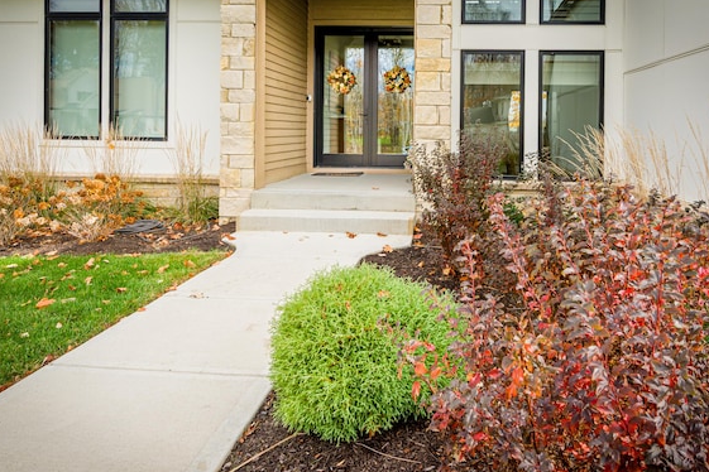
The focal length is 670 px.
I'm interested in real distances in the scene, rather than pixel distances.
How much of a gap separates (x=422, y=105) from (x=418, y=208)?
1.24 metres

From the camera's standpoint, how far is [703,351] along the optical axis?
67.6 inches

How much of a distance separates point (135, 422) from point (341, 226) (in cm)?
471

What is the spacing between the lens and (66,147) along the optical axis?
9570 millimetres

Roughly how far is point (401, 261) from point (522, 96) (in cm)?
335

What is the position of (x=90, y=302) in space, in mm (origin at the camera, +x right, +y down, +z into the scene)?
(-1882, 473, 4811)

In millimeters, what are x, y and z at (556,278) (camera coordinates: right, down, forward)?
(845, 177, 2770)

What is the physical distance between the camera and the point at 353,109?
12.0 metres

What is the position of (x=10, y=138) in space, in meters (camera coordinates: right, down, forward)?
(-4.59, -1.31, 9.05)

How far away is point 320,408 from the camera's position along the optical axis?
2.71 meters

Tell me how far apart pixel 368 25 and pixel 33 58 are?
5331 mm

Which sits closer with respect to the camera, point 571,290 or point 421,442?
point 571,290

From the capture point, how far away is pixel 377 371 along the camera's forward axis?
2740mm

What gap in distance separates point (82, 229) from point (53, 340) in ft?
11.6

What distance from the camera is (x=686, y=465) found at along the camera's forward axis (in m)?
1.39

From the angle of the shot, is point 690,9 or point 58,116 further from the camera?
point 58,116

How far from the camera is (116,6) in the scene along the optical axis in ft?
31.2

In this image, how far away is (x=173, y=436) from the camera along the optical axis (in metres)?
2.85

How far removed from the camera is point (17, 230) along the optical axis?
7.55 metres

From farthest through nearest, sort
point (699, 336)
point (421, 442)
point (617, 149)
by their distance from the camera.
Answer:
1. point (617, 149)
2. point (421, 442)
3. point (699, 336)

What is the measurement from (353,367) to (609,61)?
21.9 feet

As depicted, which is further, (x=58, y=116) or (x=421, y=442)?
(x=58, y=116)

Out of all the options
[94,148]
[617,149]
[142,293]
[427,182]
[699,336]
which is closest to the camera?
[699,336]
